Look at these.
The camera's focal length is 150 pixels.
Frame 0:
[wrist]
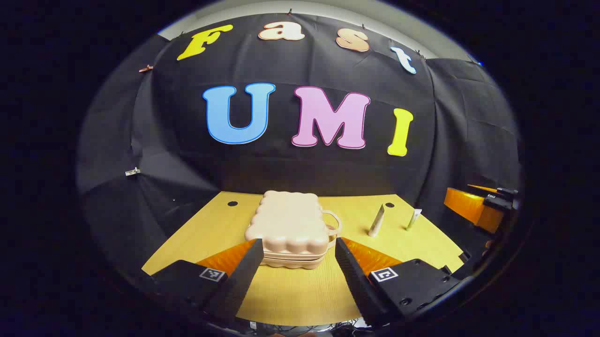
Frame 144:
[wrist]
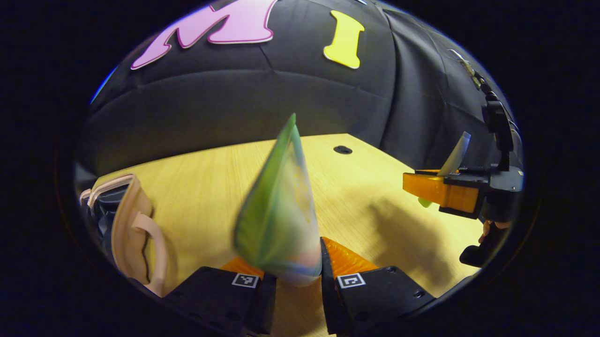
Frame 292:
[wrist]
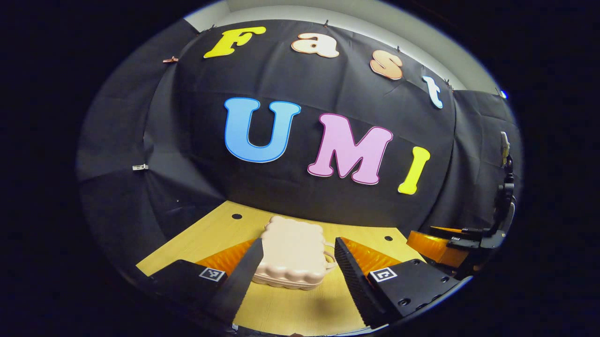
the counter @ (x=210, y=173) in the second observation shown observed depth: 0.256 m
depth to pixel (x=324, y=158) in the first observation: 0.695 m
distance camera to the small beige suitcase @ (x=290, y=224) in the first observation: 0.362 m
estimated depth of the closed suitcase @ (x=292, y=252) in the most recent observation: 0.351 m
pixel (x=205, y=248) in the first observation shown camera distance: 0.376 m
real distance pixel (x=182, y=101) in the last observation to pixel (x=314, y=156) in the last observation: 0.824 m
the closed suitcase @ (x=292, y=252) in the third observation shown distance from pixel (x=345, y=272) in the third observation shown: 0.297 m
